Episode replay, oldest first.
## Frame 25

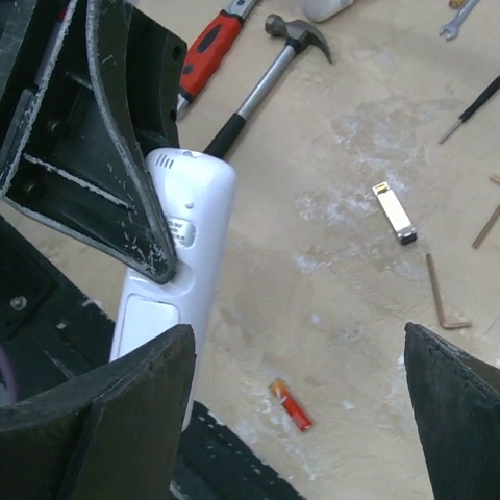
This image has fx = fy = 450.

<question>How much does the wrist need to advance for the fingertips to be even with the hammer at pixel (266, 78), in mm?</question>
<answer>340</answer>
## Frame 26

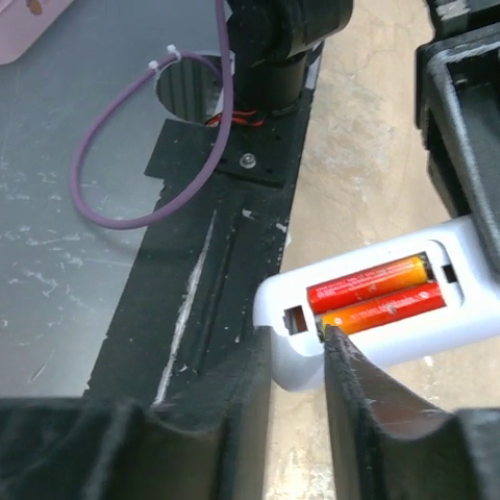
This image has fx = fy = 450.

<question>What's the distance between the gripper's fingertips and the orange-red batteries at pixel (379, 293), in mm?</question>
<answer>33</answer>
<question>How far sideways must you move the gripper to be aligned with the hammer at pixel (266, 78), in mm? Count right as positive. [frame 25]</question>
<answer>-34</answer>
